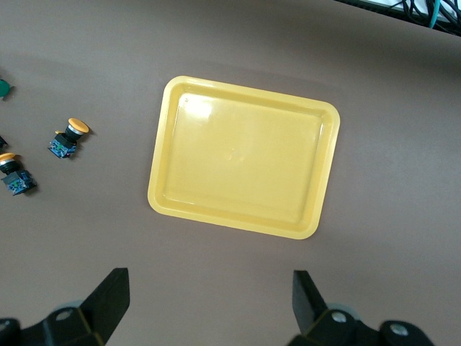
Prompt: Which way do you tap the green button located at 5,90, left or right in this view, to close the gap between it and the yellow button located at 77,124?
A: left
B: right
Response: B

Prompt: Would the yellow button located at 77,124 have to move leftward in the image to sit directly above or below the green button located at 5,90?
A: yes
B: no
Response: A

